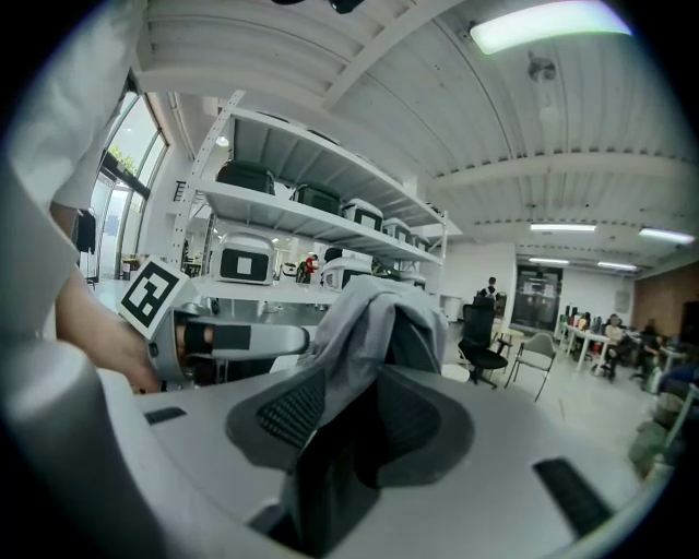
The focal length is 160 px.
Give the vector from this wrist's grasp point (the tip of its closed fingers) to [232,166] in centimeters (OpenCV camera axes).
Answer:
(-58.7, -62.3, 51.2)

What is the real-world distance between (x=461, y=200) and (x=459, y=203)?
0.130m

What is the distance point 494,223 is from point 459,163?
2057mm

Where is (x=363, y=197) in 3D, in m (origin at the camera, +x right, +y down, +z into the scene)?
(0.101, -0.722, 1.330)

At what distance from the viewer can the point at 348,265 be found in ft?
3.486

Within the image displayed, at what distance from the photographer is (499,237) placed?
322.1cm

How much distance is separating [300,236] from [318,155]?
0.635 metres

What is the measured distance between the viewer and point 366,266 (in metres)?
1.146

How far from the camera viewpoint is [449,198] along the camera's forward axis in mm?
2505

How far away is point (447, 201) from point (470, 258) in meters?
2.287

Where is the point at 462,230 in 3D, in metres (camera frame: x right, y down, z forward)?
(2.532, -1.140, 3.273)

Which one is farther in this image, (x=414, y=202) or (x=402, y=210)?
(x=402, y=210)

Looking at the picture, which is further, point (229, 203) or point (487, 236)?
point (487, 236)

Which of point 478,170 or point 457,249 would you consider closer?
point 478,170

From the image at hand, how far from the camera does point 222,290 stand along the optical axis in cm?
55.5

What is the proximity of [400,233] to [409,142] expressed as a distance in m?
1.352

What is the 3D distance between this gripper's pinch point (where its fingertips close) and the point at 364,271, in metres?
1.039

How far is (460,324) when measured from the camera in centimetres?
404.2

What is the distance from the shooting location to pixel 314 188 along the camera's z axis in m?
0.856

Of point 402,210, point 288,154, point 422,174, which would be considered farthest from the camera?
point 422,174

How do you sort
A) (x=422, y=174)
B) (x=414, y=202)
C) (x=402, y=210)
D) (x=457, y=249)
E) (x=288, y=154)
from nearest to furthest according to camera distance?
(x=288, y=154) → (x=414, y=202) → (x=402, y=210) → (x=422, y=174) → (x=457, y=249)

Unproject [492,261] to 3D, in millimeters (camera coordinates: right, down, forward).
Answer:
(3664, -505, 3534)

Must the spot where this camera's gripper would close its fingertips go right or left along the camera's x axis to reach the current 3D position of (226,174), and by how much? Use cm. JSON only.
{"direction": "left", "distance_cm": 60.3}

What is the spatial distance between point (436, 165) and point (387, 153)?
0.724 m

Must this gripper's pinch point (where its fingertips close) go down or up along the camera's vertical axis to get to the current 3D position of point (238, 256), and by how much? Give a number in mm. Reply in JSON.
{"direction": "up", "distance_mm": 174}

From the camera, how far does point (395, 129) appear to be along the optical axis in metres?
1.433

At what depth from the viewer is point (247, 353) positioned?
116 mm
